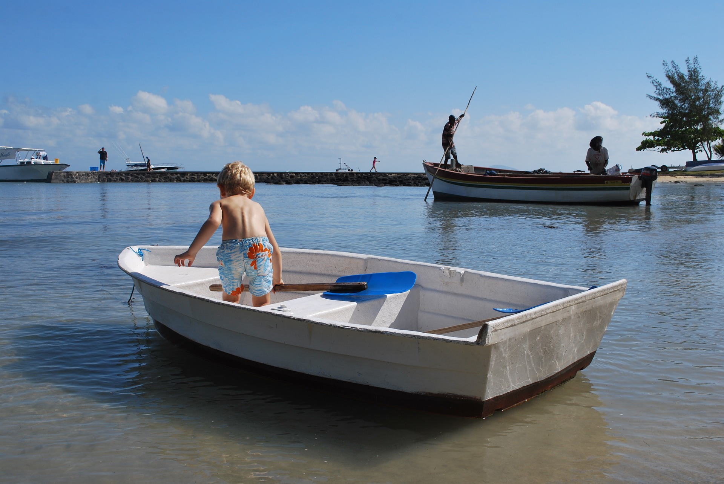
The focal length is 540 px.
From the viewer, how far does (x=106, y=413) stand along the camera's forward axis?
3629 millimetres

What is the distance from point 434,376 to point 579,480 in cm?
92

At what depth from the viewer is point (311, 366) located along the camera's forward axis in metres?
3.63

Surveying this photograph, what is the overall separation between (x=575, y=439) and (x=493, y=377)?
2.33ft

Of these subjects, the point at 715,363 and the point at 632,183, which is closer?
the point at 715,363

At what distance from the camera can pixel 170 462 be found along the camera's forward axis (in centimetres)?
302

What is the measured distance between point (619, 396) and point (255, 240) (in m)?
2.87

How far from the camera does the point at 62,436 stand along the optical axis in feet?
10.9

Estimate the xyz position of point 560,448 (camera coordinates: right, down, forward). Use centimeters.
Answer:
(116, 121, 317)

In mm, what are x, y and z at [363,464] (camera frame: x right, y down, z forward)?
(9, 1237, 3004)

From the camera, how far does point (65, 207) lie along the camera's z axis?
21875mm

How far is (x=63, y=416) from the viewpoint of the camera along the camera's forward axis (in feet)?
11.7

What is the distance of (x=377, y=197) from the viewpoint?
3028cm

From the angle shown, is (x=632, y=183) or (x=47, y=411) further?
(x=632, y=183)

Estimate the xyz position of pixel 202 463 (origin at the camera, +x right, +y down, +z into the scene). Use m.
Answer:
(-0.89, 1.24, 3.02)

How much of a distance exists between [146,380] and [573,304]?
3172 millimetres

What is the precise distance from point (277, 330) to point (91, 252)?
7.84 m

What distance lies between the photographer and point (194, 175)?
55.3 m

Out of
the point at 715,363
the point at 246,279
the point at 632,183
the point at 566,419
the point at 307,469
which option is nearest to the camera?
the point at 307,469

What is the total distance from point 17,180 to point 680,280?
183ft

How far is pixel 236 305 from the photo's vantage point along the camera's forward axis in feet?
12.4

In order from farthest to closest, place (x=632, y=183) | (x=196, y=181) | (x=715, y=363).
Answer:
(x=196, y=181) → (x=632, y=183) → (x=715, y=363)

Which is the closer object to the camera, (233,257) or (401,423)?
(401,423)
